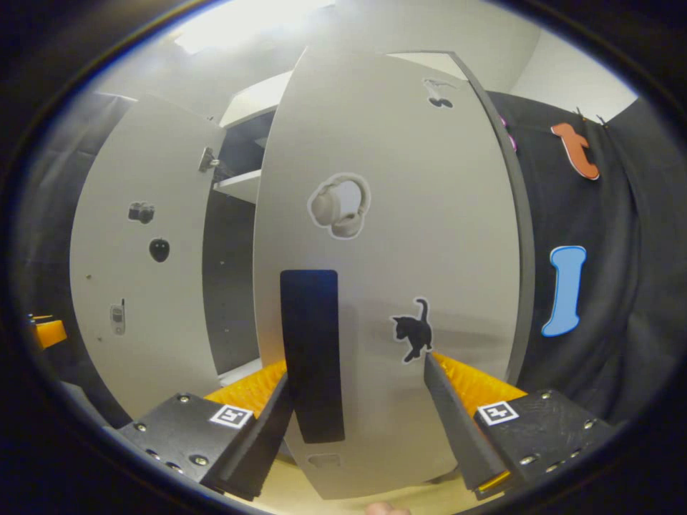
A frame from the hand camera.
**Question:** What's the distance to the point at (x=233, y=169) from the camera position? I need it in m.
**Answer:** 0.404 metres

**Question:** How far does the camera sit from the point at (x=226, y=355)? I need it in m.
**Answer:** 0.380 metres

**Question:** Report the depth value at the point at (x=529, y=247). I need it in m.
**Answer:** 0.169 metres

**Question:** How far is the point at (x=229, y=136) from where the picture was taken? I need it in m.
**Answer:** 0.371 metres

**Question:** Seen from the camera, which is farther off, the point at (x=217, y=363) or the point at (x=297, y=379)?
**Answer:** The point at (x=217, y=363)

**Question:** The point at (x=297, y=379) and the point at (x=217, y=363): distance? I need it in m.
**Answer:** 0.356 metres

